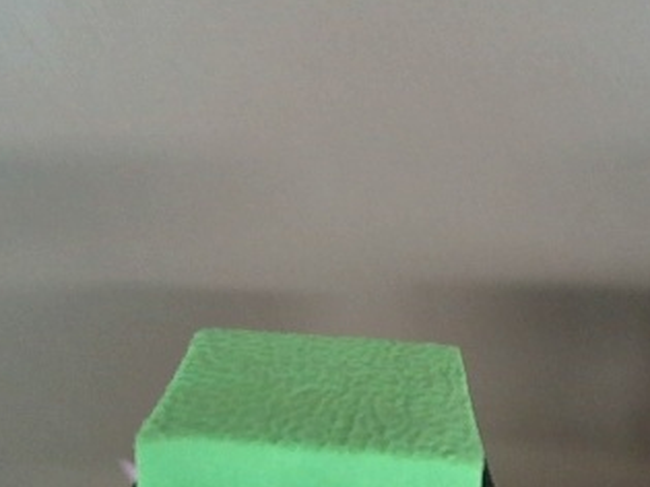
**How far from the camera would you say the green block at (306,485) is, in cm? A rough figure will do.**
13 cm.

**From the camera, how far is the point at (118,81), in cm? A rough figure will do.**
29 cm.

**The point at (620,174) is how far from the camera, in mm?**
275 mm.

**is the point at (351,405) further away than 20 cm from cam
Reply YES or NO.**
NO.

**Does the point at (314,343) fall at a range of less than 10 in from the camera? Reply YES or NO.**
YES.

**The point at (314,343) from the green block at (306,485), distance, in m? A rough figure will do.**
0.05 m.

